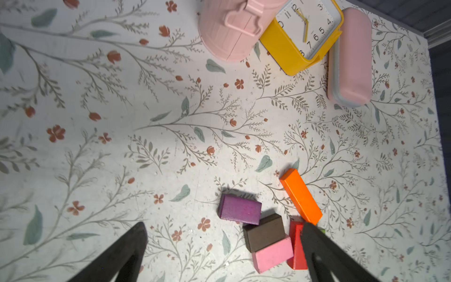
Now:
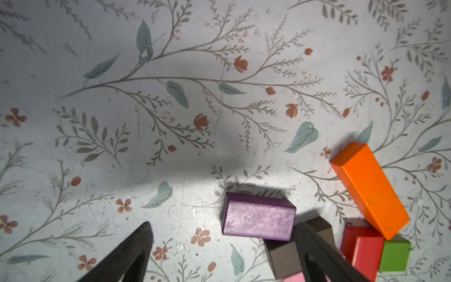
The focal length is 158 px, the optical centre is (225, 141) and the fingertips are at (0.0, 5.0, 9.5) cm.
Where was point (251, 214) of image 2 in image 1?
[236, 206]
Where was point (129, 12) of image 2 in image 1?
[179, 92]
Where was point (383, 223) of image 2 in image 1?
[309, 217]
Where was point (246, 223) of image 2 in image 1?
[234, 211]
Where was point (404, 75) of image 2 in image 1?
[311, 136]
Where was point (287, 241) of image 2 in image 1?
[257, 225]
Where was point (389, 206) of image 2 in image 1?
[311, 206]
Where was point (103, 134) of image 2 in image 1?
[154, 152]
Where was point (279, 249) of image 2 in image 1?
[253, 230]
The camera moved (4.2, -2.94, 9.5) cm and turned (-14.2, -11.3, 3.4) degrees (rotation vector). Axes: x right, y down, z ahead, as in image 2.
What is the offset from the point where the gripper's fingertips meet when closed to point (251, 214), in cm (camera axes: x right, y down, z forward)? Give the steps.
Same point in image 1: (236, 206)
Lens distortion: small
With the camera's turn undone = (236, 206) rotated by (14.2, 11.3, -3.4) degrees = (269, 163)
Disparity in y = 163 - 214 = -51 px
Pixels from centre = 163 - 141 = 22 px
Depth = (focal length * move down - pixels from centre * move ahead) / disparity = (158 * (-2.94) - 22 * 9.5) / (-51) = (-464.52 - 209) / (-51) = -673.52 / (-51) = 13.2 cm
Right of the camera ~ 2.2 cm
Down from the camera ~ 5.7 cm
Offset = (right, down, depth) - fingertips = (2.2, 5.7, 13.2) - (0.0, 5.0, 9.5) = (2.2, 0.7, 3.7) cm
Between the fingers? no
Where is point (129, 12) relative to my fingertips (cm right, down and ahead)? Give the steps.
Same point in image 1: (179, 92)
Lens distortion: small
With the camera's turn undone = (179, 92) rotated by (14.2, 11.3, -3.4) degrees = (204, 50)
Disparity in x = 204 - 129 = 75 px
Pixels from centre = 204 - 225 = -21 px
Depth = (focal length * move right - pixels from centre * move ahead) / disparity = (158 * 4.2 - (-21) * 9.5) / 75 = (663.6 - (-199.5)) / 75 = 863.1 / 75 = 11.5 cm
Right of the camera ~ -7.0 cm
Down from the camera ~ -8.8 cm
Offset = (right, down, depth) - fingertips = (-7.0, -8.8, 11.5) - (0.0, 5.0, 9.5) = (-7.0, -13.8, 2.0) cm
Between the fingers? no
